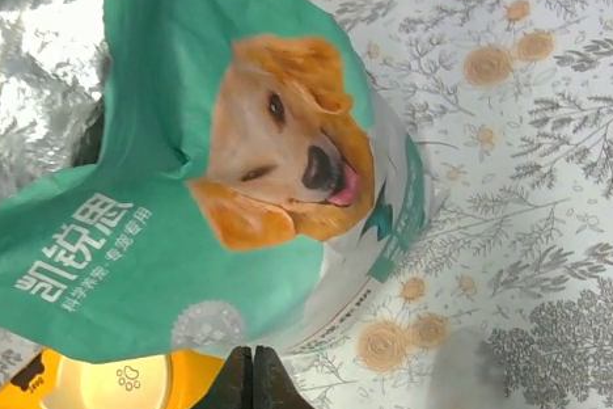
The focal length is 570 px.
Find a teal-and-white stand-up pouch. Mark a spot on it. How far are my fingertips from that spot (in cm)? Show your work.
Where the fingertips would meet: pixel (253, 358), depth ≈ 14.9 cm
Teal-and-white stand-up pouch: pixel (218, 241), depth ≈ 27.1 cm
Forward = object depth - fingertip depth = 27.1 - 14.9 = 12.2 cm
Right of the fingertips ≈ -1.8 cm
Down from the fingertips ≈ -4.0 cm
Total distance = sqrt(forward^2 + right^2 + down^2) = sqrt(12.2^2 + (-1.8)^2 + (-4.0)^2) = 13.0 cm
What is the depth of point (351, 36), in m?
0.558
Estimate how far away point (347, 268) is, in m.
0.332
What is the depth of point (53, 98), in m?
0.221
